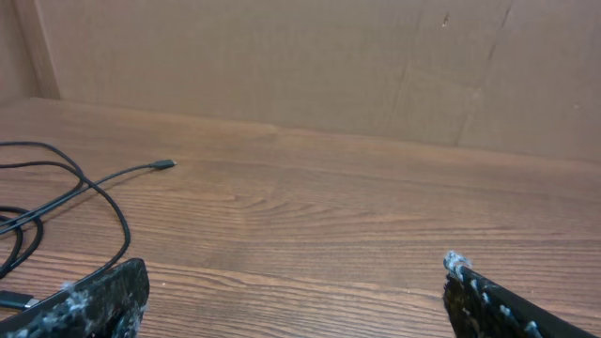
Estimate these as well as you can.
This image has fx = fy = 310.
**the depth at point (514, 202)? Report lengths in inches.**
18.0 in.

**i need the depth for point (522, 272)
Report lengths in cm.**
33.2 cm.

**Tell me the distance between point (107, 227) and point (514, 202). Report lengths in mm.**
546 mm.

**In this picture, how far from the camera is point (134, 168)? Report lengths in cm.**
42.4 cm.

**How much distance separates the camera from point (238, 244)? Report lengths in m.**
0.326 m.

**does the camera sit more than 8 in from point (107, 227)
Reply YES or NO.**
YES.

